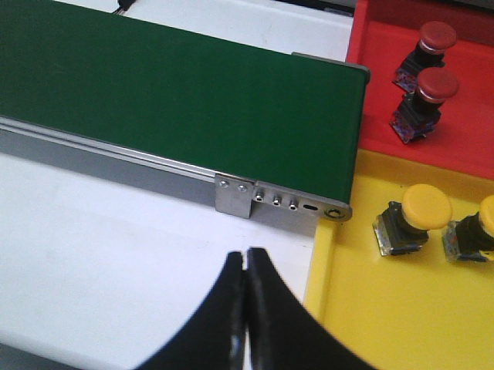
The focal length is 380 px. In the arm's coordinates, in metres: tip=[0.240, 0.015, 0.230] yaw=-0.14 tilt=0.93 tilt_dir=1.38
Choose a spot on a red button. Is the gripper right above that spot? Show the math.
Red button: pixel (438, 35)
Where the gripper would land: (238, 365)
Offset right in the image ≈ 0.199 m
Offset up in the image ≈ 0.289 m
Image right, in the arm's axes = (cos(yaw), sin(yaw)) = (cos(-0.14), sin(-0.14)) = (0.990, -0.140)
Image up, in the arm's axes = (-sin(yaw), cos(yaw)) = (0.140, 0.990)
Move = offset right * image right + offset up * image up = 0.199 * (0.990, -0.140) + 0.289 * (0.140, 0.990) = (0.237, 0.258) m
New position = tip + move = (0.240, 0.015) + (0.237, 0.258) = (0.477, 0.273) m
Length of the move = sqrt(0.237^2 + 0.258^2) = 0.350 m
Lined up (within 0.02 m)? 0.350 >= 0.02, so no
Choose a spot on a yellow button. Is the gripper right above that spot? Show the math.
Yellow button: pixel (428, 211)
Where the gripper would land: (238, 365)
Offset right in the image ≈ 0.140 m
Offset up in the image ≈ 0.094 m
Image right, in the arm's axes = (cos(yaw), sin(yaw)) = (cos(-0.14), sin(-0.14)) = (0.990, -0.140)
Image up, in the arm's axes = (-sin(yaw), cos(yaw)) = (0.140, 0.990)
Move = offset right * image right + offset up * image up = 0.140 * (0.990, -0.140) + 0.094 * (0.140, 0.990) = (0.152, 0.073) m
New position = tip + move = (0.240, 0.015) + (0.152, 0.073) = (0.392, 0.088) m
Length of the move = sqrt(0.152^2 + 0.073^2) = 0.169 m
Lined up (within 0.02 m)? 0.169 >= 0.02, so no
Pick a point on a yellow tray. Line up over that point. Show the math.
Yellow tray: pixel (414, 311)
Where the gripper would land: (238, 365)
Offset right in the image ≈ 0.148 m
Offset up in the image ≈ 0.040 m
Image right, in the arm's axes = (cos(yaw), sin(yaw)) = (cos(-0.14), sin(-0.14)) = (0.990, -0.140)
Image up, in the arm's axes = (-sin(yaw), cos(yaw)) = (0.140, 0.990)
Move = offset right * image right + offset up * image up = 0.148 * (0.990, -0.140) + 0.040 * (0.140, 0.990) = (0.152, 0.019) m
New position = tip + move = (0.240, 0.015) + (0.152, 0.019) = (0.392, 0.034) m
Length of the move = sqrt(0.152^2 + 0.019^2) = 0.153 m
Lined up to begin with (within 0.02 m)? 0.153 >= 0.02, so no
